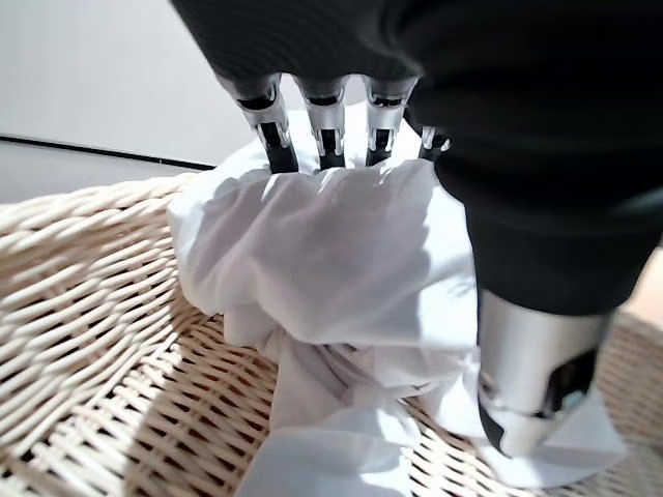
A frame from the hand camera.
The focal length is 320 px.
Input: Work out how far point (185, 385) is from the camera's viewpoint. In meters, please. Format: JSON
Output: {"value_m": 0.132}
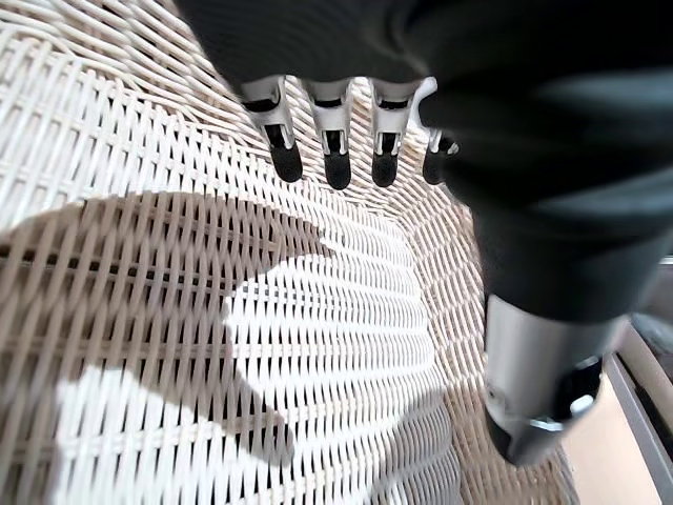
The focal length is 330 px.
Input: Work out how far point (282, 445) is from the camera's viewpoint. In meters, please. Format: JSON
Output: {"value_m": 0.136}
